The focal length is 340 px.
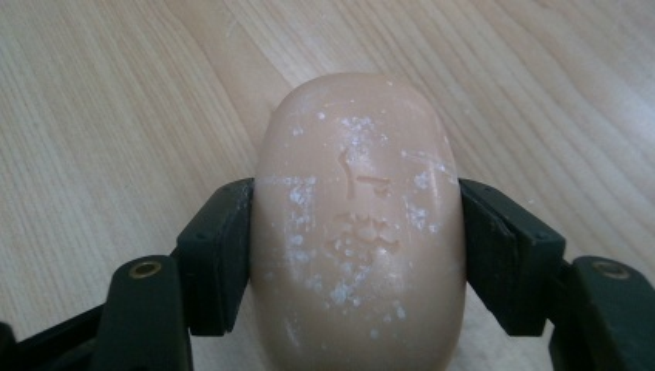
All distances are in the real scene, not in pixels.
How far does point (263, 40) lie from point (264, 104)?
0.100 feet

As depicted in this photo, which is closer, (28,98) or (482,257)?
(482,257)

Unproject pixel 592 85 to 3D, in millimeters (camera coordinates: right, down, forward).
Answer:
(109, -41, 137)

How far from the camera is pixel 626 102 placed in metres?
0.134

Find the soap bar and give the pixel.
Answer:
[359, 224]

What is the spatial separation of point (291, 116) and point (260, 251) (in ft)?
0.107

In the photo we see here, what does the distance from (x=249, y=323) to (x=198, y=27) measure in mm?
121

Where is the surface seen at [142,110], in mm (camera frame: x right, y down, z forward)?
(-72, -29, 131)

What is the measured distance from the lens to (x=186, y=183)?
12.2cm

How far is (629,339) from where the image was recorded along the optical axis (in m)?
0.047

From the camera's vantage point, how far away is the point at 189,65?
13.7 centimetres

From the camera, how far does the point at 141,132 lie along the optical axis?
12.8cm

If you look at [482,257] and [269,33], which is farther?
[269,33]

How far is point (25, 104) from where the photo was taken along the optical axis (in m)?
0.132

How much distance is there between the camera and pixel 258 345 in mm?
107

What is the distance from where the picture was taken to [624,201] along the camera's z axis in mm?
122

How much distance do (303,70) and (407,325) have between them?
0.106m
